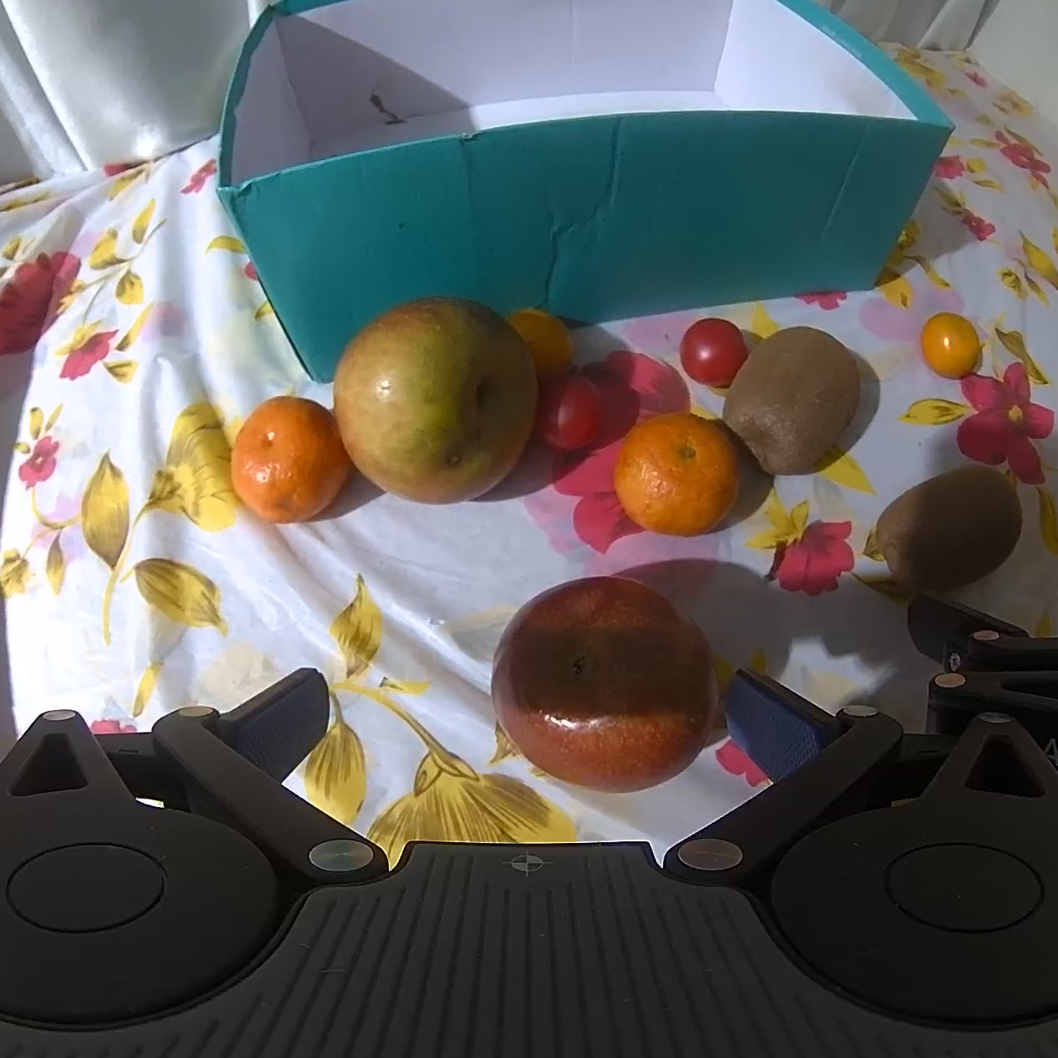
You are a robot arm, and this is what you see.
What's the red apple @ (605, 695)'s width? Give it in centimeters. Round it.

roughly 6 centimeters

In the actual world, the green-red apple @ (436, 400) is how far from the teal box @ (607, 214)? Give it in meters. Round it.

roughly 0.10 meters

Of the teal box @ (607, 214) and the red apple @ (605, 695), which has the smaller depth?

the red apple

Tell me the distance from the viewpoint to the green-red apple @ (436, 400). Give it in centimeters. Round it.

roughly 18 centimeters

